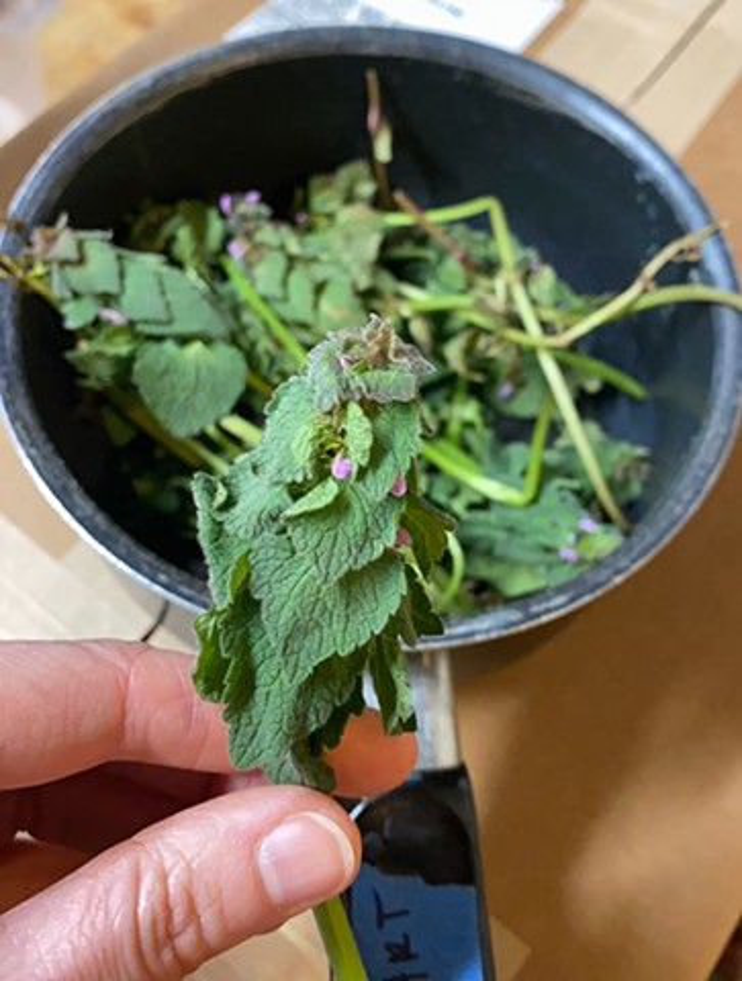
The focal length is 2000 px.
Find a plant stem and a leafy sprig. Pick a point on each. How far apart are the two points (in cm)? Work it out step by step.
Plant stem: at (536, 328), depth ~ 38.2 cm
Leafy sprig: at (321, 556), depth ~ 23.0 cm
Offset across the image ~ 5.4 cm
Depth offset = 38.2 - 23.0 = 15.2 cm
Total distance = sqrt(offset across the image**2 + depth offset**2) = sqrt(5.4**2 + 15.2**2) = 16.1 cm
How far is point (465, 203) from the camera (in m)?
0.404
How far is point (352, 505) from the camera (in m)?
0.228
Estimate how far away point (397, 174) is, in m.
0.404
